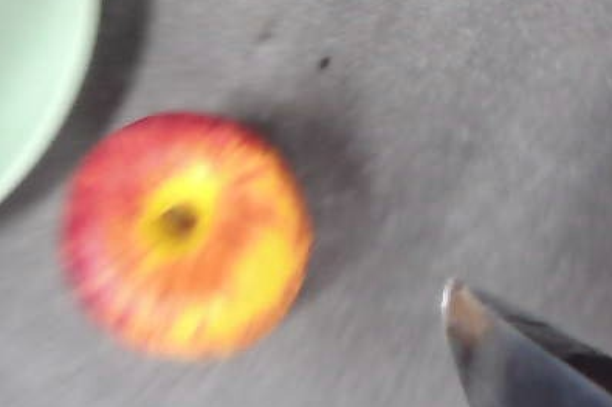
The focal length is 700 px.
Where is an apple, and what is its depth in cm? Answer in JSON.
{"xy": [188, 234], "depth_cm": 18.3}
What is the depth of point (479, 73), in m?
0.236
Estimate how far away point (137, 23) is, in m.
0.267
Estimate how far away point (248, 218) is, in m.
0.179
